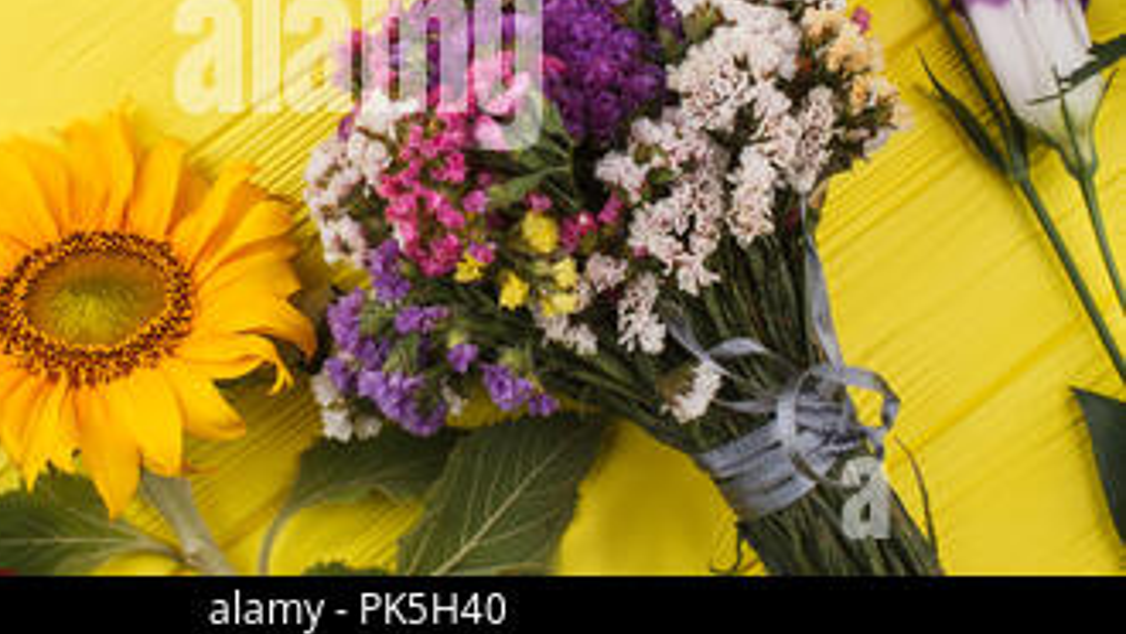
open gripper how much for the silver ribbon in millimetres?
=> Roughly 80 millimetres.
